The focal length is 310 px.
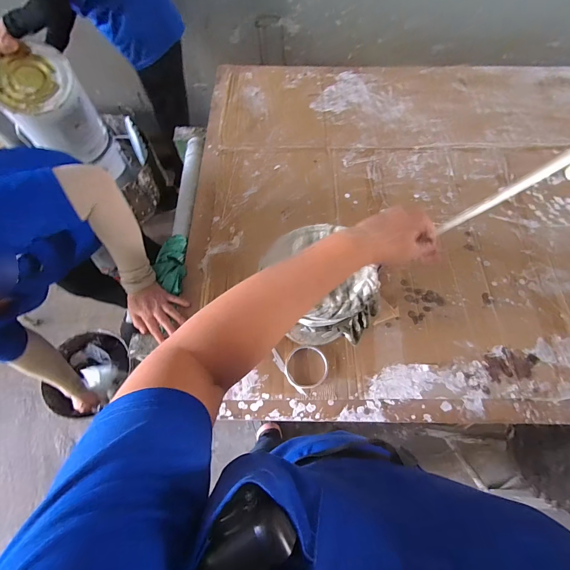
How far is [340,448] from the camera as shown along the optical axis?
1.186ft

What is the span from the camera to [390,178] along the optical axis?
814 mm

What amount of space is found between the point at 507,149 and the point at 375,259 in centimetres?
80.4

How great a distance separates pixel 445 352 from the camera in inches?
24.60

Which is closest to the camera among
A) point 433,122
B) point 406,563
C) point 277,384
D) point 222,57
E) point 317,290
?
point 406,563

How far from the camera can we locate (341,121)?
908 millimetres

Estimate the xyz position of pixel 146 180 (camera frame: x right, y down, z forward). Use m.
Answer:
(-0.685, -0.517, 1.535)

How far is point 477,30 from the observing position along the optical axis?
152.2cm

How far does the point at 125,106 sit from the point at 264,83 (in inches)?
41.32

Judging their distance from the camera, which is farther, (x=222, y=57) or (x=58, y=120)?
(x=222, y=57)

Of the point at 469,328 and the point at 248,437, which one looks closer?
the point at 469,328

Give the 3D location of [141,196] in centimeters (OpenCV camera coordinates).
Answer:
(-71.3, -43.9, 154.5)

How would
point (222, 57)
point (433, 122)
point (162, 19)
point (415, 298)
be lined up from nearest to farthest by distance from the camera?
point (415, 298), point (433, 122), point (162, 19), point (222, 57)

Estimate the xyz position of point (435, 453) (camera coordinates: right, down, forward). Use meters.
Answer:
(0.628, 0.704, 1.295)

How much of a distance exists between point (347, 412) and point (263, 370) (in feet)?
0.583

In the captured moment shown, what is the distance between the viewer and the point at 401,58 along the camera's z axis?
5.210 ft

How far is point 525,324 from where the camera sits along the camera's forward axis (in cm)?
64.9

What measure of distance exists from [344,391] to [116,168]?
1.452m

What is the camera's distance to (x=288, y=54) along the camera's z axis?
5.097 ft

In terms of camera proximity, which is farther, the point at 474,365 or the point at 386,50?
the point at 386,50

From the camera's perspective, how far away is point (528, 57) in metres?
1.558

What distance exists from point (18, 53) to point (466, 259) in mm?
1518

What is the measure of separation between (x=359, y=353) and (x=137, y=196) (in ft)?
4.533
